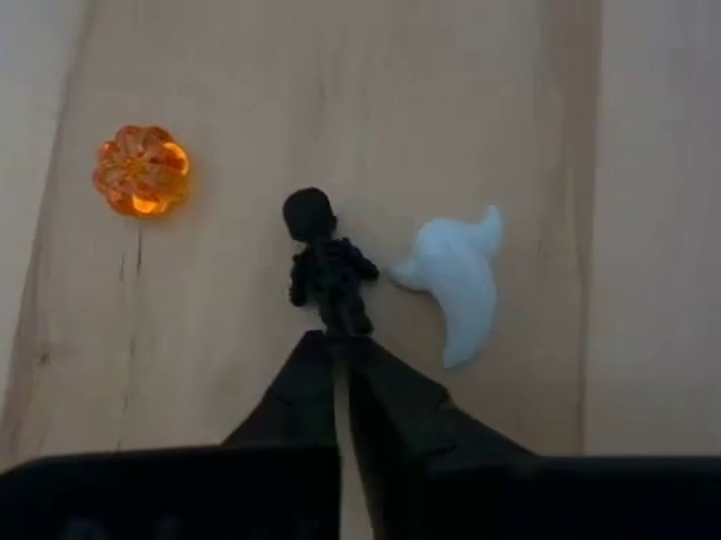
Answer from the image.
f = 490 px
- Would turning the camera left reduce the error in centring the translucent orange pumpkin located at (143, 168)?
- yes
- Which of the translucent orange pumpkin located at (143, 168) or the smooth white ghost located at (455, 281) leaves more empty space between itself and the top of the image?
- the smooth white ghost
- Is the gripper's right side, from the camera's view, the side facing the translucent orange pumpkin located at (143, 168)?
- no
